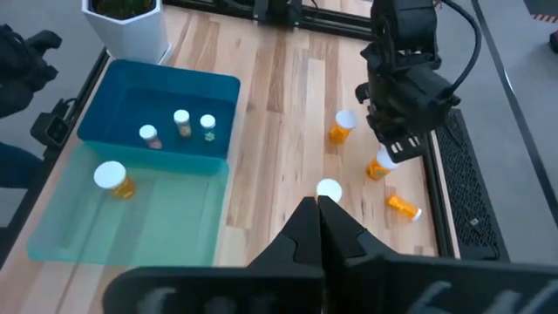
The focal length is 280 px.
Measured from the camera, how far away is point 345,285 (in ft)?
0.21

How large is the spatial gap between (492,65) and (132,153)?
9.457 feet

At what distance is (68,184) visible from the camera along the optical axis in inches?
19.53

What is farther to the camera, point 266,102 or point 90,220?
point 266,102

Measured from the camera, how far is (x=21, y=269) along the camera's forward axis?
1.403 feet

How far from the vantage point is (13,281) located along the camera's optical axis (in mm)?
419

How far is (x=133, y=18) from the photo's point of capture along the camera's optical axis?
1.659ft

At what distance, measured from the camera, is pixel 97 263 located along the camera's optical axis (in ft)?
1.46

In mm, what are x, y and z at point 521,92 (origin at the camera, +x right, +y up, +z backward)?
(1930, 552, -2263)

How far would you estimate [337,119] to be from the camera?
1.868 ft

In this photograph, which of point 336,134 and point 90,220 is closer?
point 90,220

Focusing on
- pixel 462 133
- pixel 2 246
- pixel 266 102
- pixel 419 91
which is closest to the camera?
pixel 419 91

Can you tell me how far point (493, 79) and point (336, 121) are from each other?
2.42 meters

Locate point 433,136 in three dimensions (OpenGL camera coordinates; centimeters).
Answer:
(35.1, 5.5, -65.4)

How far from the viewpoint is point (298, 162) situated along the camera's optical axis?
585 millimetres

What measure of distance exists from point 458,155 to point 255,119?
746mm

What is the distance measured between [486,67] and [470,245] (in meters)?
2.17

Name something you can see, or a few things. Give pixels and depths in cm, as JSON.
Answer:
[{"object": "blue tray", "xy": [218, 87], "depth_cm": 59.9}, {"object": "green tray", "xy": [131, 235], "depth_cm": 47.3}, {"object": "upright vial", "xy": [382, 163], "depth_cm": 53.8}, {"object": "white pot", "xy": [126, 28], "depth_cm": 51.0}]
